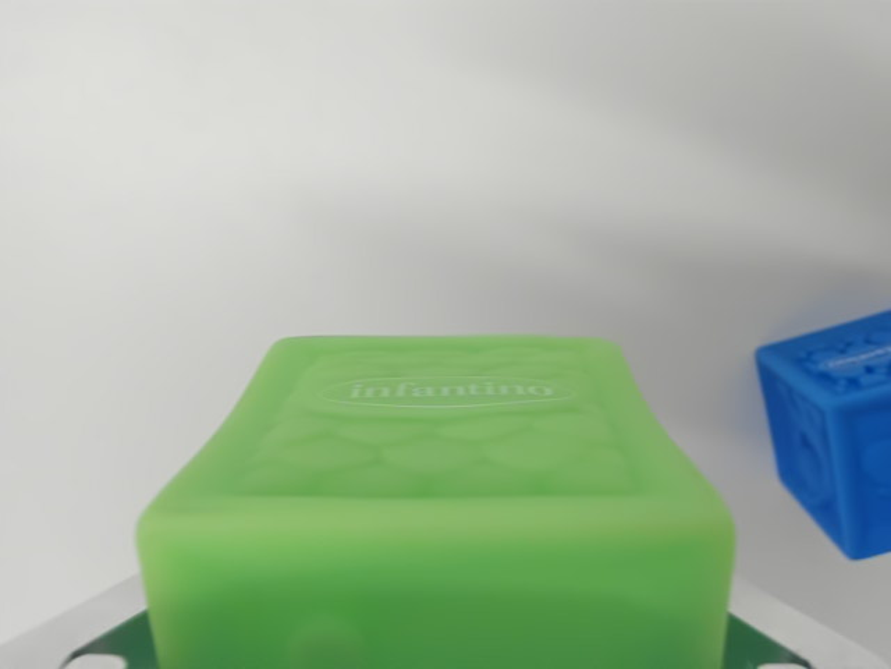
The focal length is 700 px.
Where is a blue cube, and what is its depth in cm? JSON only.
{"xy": [827, 377], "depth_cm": 21.9}
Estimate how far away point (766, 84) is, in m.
0.226
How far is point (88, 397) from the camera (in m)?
0.255
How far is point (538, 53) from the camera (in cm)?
22.4
